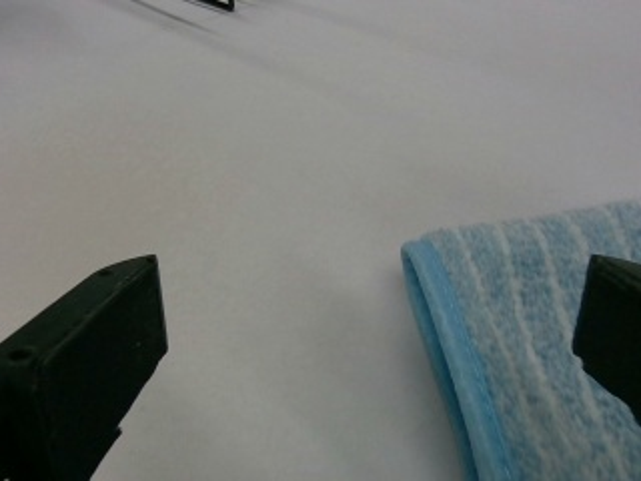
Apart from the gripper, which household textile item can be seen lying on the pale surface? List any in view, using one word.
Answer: Towel
Give me the range from the camera to the point at column 157, row 299. Use centimeters.
Answer: 8.9
From the camera, how far is the point at column 639, row 111 in centimeters?
Answer: 19.8
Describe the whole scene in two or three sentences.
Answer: A folded, striped blue towel lies on a plain, pale surface at the lower right. Two dark gripper fingers reach in from the left and right edges. A small part of a black object shows at the top edge.
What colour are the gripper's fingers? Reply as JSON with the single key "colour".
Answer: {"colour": "black"}
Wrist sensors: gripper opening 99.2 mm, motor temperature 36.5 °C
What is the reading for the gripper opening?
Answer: The gripper opening reads 99.2 mm.
